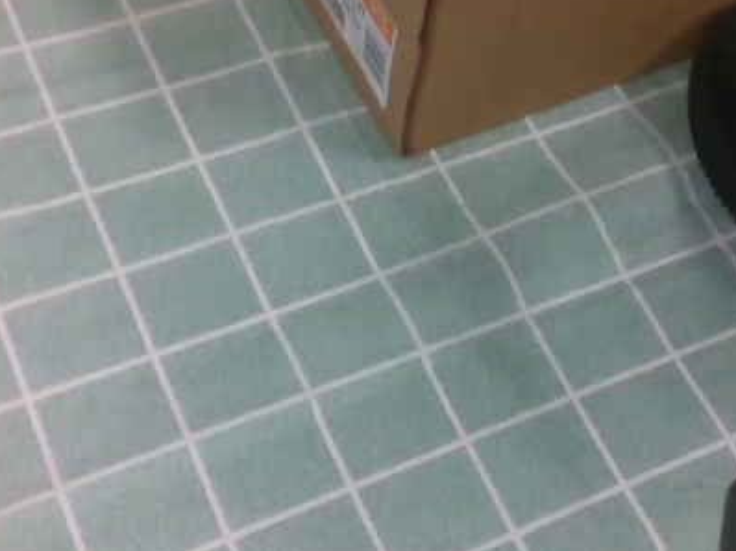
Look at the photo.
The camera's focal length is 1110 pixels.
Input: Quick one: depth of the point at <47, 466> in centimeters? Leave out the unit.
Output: 39.2
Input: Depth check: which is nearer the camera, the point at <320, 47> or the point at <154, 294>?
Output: point at <154, 294>
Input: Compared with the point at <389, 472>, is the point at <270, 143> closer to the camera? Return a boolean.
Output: false
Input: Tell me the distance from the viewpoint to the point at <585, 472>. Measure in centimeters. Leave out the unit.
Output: 40.3
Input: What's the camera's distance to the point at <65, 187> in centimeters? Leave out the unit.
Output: 44.9
